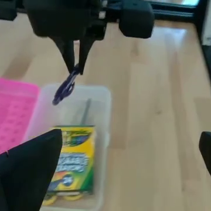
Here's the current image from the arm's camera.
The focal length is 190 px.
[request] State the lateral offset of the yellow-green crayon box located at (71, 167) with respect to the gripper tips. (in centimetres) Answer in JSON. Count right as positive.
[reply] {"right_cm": -7.1}
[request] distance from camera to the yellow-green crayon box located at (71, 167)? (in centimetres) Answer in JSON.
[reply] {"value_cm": 27.1}
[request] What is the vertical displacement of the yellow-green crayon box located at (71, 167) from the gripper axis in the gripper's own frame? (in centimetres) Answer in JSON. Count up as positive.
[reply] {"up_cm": -11.7}
